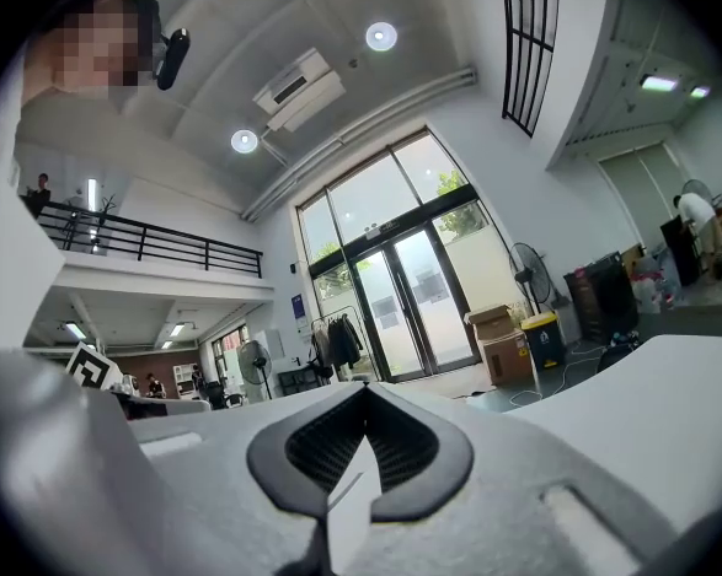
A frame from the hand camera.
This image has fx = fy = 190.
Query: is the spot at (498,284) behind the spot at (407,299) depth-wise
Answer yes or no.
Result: No
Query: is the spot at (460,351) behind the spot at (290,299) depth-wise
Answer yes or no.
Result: No
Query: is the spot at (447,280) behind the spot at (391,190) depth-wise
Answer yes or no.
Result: No
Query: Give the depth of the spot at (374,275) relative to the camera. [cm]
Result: 336 centimetres
